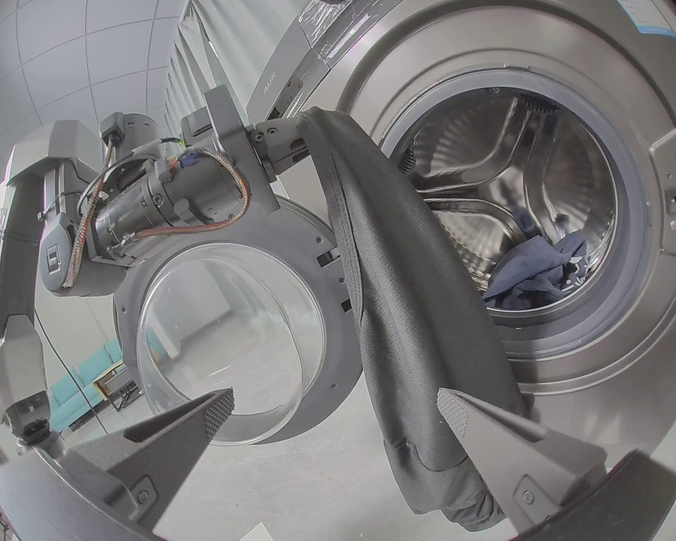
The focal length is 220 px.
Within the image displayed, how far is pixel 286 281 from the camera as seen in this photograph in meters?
0.31

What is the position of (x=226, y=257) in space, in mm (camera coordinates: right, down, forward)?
(-156, -20, 286)

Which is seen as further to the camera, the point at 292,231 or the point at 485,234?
the point at 485,234

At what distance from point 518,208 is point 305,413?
1.838 feet

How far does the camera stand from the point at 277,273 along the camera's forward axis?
0.30 metres

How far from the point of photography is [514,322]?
259mm

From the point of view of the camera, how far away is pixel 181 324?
287mm

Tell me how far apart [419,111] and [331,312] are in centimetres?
27.5

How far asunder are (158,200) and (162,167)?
23 millimetres

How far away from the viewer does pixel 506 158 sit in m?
0.33

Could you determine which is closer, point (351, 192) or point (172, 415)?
point (172, 415)

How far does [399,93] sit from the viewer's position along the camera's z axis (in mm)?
190

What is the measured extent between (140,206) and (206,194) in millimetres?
53

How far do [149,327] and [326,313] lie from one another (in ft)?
0.89

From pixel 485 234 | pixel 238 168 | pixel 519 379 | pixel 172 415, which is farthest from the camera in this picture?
pixel 485 234

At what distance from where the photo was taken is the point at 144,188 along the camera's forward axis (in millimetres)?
117

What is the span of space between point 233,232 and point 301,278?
0.12 m

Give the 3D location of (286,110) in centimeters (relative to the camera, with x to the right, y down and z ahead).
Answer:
(-7.5, -24.3, 28.2)

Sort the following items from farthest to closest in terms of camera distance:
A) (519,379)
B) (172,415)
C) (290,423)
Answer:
(290,423), (519,379), (172,415)

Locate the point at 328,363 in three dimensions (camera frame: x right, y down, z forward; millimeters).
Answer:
(-14, 147, 325)

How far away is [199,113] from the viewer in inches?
5.52

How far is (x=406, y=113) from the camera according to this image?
0.19 m
